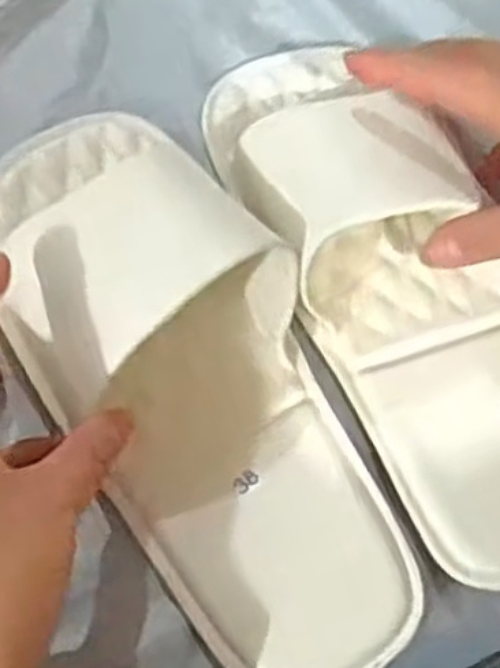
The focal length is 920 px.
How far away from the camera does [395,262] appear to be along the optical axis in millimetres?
416

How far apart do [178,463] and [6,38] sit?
0.232 m

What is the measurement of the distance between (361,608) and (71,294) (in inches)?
6.56

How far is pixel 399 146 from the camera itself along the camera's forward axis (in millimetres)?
394

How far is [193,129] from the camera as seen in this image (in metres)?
0.455

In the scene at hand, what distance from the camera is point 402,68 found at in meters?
0.389

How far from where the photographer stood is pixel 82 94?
46.2 centimetres

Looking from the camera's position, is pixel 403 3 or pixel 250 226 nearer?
pixel 250 226

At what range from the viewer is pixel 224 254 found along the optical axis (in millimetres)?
365

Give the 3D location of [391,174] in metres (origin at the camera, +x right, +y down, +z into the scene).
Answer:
(0.059, -0.067, 0.387)

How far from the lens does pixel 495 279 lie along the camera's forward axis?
41.5 cm

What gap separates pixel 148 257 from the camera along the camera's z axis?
1.209 feet

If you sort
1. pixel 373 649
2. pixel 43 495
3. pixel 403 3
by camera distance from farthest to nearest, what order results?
1. pixel 403 3
2. pixel 373 649
3. pixel 43 495

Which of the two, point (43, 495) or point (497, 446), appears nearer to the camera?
point (43, 495)

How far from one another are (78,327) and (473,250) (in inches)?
6.41

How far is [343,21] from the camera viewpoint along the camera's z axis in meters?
0.486

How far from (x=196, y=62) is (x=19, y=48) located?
0.282 ft

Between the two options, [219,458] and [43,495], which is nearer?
[43,495]

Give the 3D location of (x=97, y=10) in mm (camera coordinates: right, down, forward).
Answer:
(-77, -163, 477)

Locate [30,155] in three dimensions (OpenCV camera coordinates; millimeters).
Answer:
(-100, -81, 429)

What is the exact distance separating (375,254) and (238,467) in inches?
4.69

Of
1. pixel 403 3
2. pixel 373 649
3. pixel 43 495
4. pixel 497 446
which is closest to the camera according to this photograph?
pixel 43 495

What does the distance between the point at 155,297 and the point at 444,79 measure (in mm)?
149
